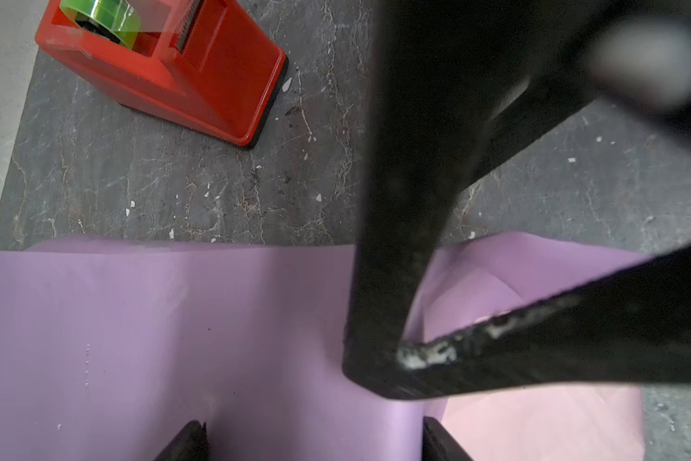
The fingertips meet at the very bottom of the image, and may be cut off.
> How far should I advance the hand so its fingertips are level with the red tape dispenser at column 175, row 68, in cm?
Approximately 11.5 centimeters.
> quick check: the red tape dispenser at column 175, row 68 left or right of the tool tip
Left!
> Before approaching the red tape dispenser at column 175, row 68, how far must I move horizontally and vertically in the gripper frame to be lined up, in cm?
Left 6.4 centimeters; up 10.0 centimeters.
